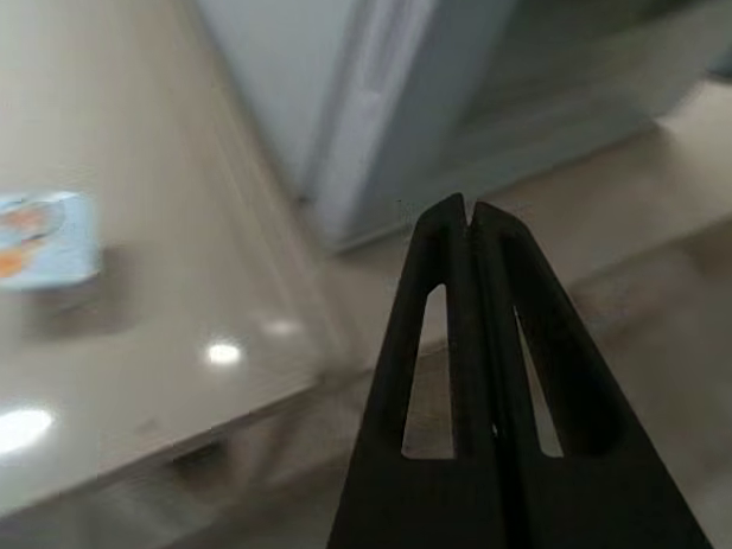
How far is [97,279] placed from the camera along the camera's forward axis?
0.556m

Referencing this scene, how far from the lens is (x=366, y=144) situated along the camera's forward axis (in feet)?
1.593

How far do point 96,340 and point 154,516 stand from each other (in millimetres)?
430

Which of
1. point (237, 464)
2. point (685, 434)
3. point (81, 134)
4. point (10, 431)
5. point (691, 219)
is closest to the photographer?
point (10, 431)

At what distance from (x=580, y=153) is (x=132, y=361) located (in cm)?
42.9

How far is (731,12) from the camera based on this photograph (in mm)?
581

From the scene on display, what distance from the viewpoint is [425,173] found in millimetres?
549

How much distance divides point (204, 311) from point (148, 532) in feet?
1.499

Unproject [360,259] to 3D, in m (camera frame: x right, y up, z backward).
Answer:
(-0.004, 0.013, -0.608)

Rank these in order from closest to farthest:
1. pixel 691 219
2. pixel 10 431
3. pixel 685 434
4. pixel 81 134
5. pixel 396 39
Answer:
pixel 396 39, pixel 10 431, pixel 81 134, pixel 691 219, pixel 685 434

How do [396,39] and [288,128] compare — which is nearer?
[396,39]

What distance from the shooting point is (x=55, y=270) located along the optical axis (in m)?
0.491

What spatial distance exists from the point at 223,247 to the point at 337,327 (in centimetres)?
11.2

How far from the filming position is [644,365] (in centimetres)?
165.8

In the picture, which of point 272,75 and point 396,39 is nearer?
point 396,39

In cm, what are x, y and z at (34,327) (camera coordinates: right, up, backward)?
(-22.3, -3.6, -53.1)

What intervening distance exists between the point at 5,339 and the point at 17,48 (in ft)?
0.850

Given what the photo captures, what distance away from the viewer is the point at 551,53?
1.592ft

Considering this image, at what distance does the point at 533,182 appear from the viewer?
0.681 m

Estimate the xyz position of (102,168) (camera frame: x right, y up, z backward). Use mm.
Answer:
(-202, 82, -599)

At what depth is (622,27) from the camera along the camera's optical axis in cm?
51.1

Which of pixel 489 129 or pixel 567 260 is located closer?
pixel 489 129

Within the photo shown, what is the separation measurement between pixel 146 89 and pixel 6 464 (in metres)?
0.314
